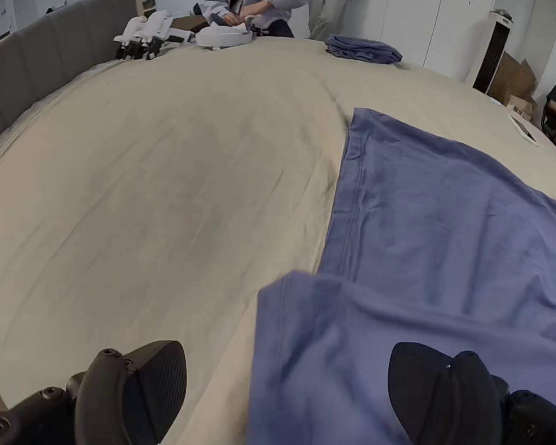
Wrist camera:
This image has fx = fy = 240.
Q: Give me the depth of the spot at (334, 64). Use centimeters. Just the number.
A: 51.6
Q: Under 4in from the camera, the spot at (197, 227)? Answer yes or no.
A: no
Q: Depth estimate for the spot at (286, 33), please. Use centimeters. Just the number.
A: 88.2
